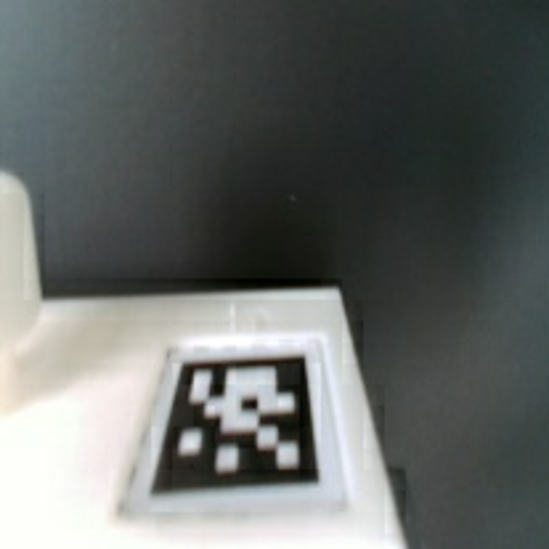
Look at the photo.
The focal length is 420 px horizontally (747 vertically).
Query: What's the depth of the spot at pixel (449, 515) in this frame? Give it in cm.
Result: 11.6cm
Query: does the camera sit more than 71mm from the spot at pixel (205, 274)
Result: yes
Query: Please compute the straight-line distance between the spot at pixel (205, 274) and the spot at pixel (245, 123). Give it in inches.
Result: 0.9in
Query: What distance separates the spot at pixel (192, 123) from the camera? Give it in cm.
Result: 9.6cm
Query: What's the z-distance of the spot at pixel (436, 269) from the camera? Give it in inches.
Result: 4.0in
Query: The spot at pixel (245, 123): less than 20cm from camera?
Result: yes
